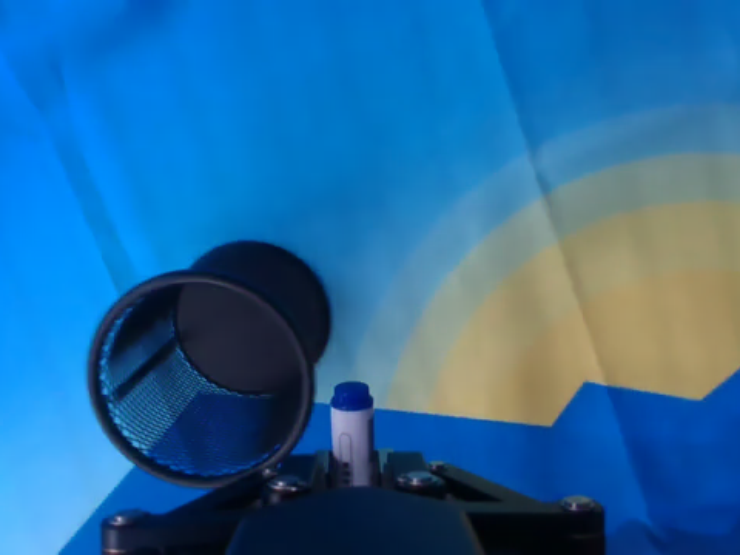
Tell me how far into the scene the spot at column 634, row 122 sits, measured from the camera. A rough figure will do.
approximately 336 millimetres
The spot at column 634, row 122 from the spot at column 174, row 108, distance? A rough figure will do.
approximately 224 millimetres
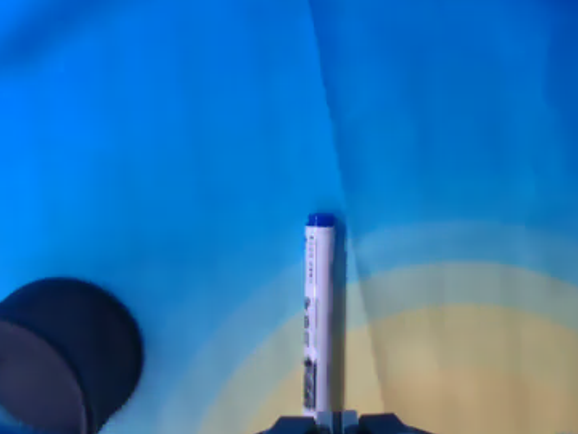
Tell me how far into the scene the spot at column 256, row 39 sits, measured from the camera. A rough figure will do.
approximately 368 millimetres
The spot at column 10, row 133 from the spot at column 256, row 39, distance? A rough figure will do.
approximately 131 millimetres
